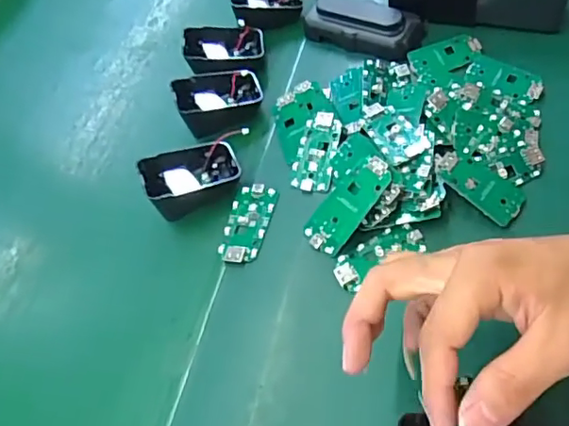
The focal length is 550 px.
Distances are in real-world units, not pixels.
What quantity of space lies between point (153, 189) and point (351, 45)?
0.694 ft

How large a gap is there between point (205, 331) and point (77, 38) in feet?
2.38

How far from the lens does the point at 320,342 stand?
14.16 inches

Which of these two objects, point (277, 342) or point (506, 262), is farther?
point (277, 342)

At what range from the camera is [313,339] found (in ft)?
1.18

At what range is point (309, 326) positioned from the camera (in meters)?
0.36

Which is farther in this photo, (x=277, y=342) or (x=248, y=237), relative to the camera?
(x=248, y=237)

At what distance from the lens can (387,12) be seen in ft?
1.51

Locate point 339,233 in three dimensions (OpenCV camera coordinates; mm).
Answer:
(39, 13, 374)

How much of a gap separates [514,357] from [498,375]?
11mm

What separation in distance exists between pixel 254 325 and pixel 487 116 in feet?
0.74

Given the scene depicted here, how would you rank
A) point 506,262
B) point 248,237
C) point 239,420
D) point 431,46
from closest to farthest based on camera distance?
point 506,262, point 239,420, point 248,237, point 431,46

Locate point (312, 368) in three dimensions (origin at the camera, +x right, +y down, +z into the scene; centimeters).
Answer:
(2.1, 9.5, 35.3)

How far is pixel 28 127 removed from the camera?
94.4cm

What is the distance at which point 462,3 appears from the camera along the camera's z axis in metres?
0.45

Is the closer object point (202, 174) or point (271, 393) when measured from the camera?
point (271, 393)

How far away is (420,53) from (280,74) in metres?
0.14

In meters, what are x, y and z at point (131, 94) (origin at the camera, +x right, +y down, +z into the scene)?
(-0.137, -0.112, 0.536)

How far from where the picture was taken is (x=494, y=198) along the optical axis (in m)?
0.37

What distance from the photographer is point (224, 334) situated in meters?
0.38

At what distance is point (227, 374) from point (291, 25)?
1.090ft

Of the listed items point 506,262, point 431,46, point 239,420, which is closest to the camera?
point 506,262

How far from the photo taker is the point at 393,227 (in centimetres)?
38.0
